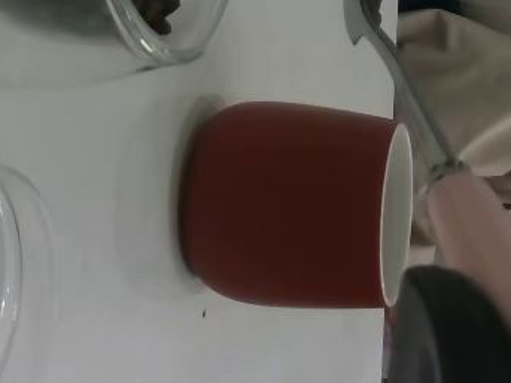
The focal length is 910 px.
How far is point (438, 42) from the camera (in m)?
1.058
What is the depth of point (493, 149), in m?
1.068
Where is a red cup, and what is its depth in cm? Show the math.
Position in the image: (300, 191)
Opposite edges: (289, 306), (304, 106)
Size in the image = √((304 − 289)² + (306 − 106)²) = 201 px
Actual size ≈ 8.6 cm
Distance = focal length × actual size ÷ size in the image = 910 × 8.6 ÷ 201 = 38.9 cm
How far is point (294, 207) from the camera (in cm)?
36.5
